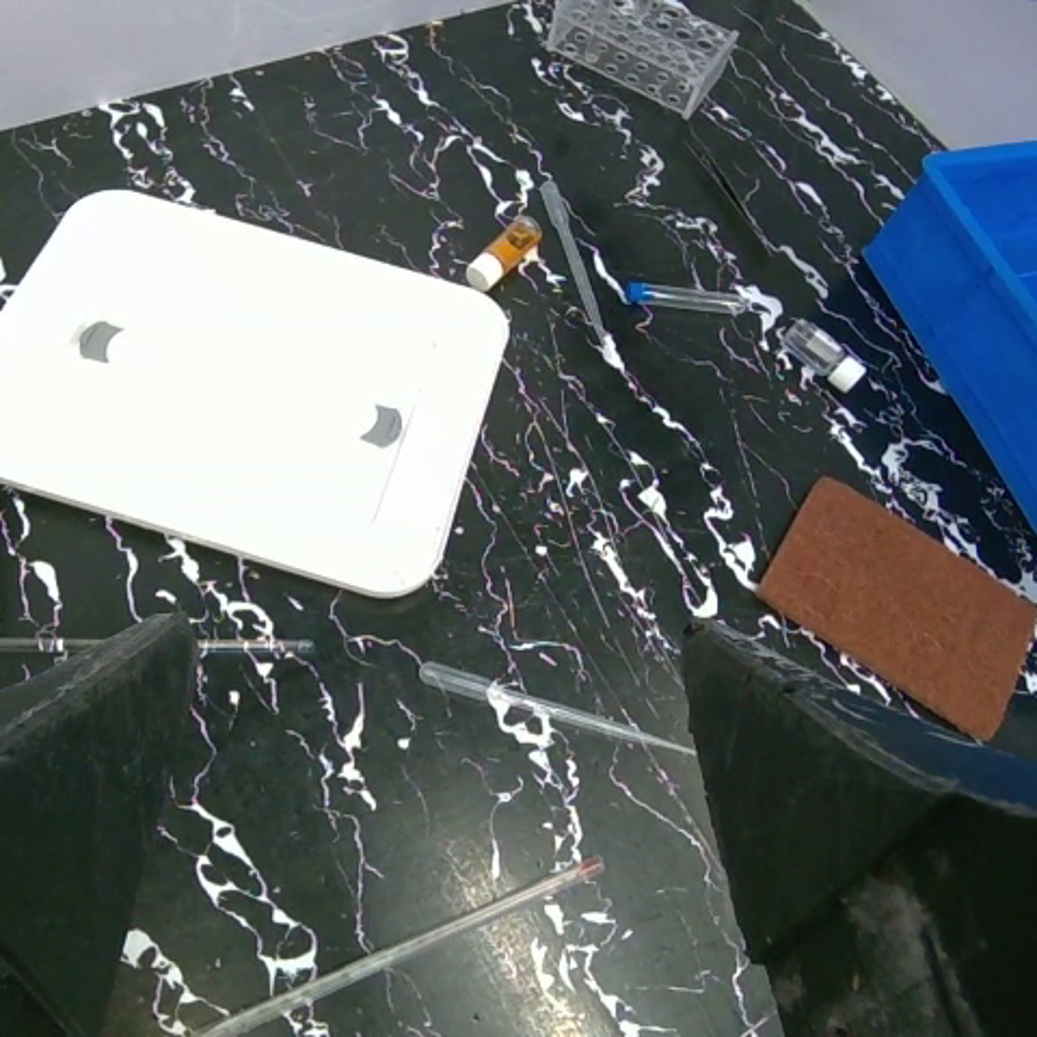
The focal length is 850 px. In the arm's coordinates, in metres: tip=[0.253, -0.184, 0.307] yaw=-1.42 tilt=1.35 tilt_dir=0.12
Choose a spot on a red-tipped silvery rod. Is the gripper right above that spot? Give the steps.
Red-tipped silvery rod: at (415, 945)
Going straight down, the gripper lands at: (369, 842)
Error right in the image ~ 0.024 m
Error up in the image ~ -0.045 m
Image right, in the arm's axes = (cos(yaw), sin(yaw)) = (cos(-1.42), sin(-1.42)) = (0.150, -0.989)
Image up, in the arm's axes = (-sin(yaw), cos(yaw)) = (0.989, 0.150)
Move = error right * image right + error up * image up = 0.024 * (0.150, -0.989) + (-0.045) * (0.989, 0.150) = (-0.041, -0.030) m
Target = tip + move = (0.253, -0.184) + (-0.041, -0.030) = (0.212, -0.214) m
Length of the move = sqrt((-0.041)**2 + (-0.030)**2) = 0.051 m
Lined up (within 0.02 m)? 0.051 >= 0.02, so no
